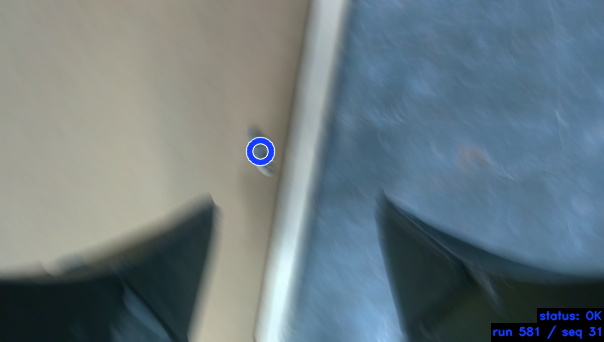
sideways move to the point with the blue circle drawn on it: left by 22 mm
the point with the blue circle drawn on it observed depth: 181 mm
